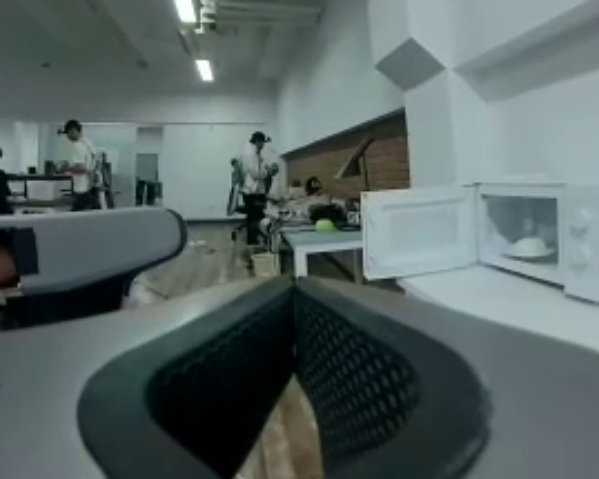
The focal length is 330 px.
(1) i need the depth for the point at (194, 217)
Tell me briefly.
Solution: Close to 5.8 m.
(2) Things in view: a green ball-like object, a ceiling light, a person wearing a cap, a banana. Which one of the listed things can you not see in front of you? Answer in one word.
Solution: banana
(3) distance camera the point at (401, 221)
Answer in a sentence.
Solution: I'd say 1.0 m.
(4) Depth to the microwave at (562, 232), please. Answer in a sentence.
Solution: I'd estimate 0.7 m.
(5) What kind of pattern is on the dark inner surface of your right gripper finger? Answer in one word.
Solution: grid
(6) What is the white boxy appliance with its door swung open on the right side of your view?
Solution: a microwave
